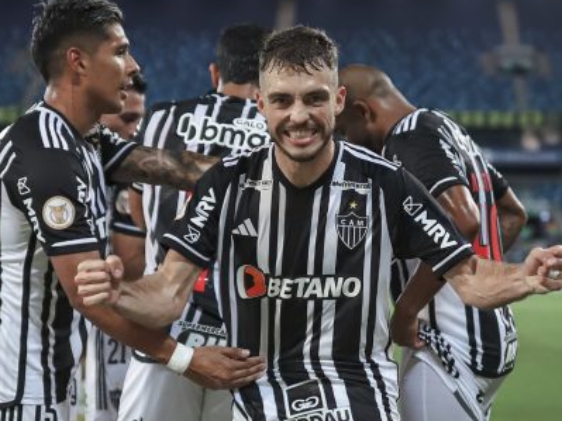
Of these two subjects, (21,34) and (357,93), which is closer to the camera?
(357,93)

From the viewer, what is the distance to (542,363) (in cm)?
2494

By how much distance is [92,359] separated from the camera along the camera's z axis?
1371 centimetres

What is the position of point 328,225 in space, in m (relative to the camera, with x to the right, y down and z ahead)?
(0.15, 0.05, 6.41)

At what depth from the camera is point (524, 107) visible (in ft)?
256

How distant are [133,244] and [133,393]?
3.64 m

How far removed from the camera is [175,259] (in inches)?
251

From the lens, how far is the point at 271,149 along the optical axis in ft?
21.7

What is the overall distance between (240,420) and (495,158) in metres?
71.1

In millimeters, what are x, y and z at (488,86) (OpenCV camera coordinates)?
(7736, -4631, 78365)

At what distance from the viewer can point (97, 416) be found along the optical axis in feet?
43.4

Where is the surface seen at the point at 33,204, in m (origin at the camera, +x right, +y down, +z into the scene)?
(-0.73, -0.02, 6.15)

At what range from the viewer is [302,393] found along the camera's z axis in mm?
6295

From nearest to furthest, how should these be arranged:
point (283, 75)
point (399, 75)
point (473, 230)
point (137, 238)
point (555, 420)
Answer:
point (283, 75) < point (473, 230) < point (137, 238) < point (555, 420) < point (399, 75)

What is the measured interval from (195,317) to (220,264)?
222 centimetres

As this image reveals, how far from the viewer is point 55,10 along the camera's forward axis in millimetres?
6740

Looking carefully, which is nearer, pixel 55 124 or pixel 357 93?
pixel 55 124

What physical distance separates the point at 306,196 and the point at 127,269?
5589 millimetres

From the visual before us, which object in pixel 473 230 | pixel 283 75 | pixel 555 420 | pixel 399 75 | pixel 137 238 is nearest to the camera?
pixel 283 75

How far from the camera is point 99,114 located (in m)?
6.83

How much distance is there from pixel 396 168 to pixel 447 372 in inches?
59.7

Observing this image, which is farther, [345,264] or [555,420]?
[555,420]

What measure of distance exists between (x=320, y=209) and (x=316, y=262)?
0.57 ft
